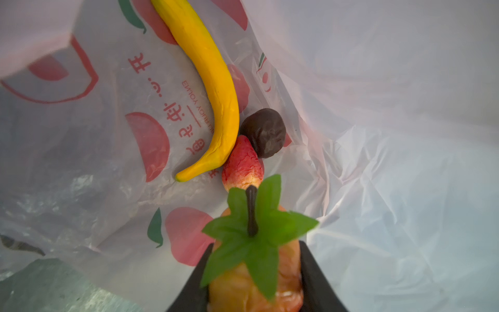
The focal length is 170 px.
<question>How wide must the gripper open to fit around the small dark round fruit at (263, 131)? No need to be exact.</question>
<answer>6 cm</answer>
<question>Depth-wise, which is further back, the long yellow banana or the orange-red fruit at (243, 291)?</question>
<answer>the long yellow banana</answer>
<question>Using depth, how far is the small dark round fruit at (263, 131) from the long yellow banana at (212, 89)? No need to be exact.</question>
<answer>8 cm</answer>
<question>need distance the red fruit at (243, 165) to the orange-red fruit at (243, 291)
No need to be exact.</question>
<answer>14 cm</answer>
